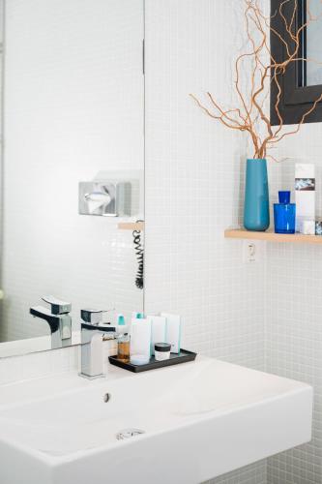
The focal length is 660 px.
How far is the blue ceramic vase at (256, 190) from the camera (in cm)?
237.1
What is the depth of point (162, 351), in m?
2.00
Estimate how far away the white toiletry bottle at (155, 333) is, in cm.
207.4
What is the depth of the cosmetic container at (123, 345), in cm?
201.4
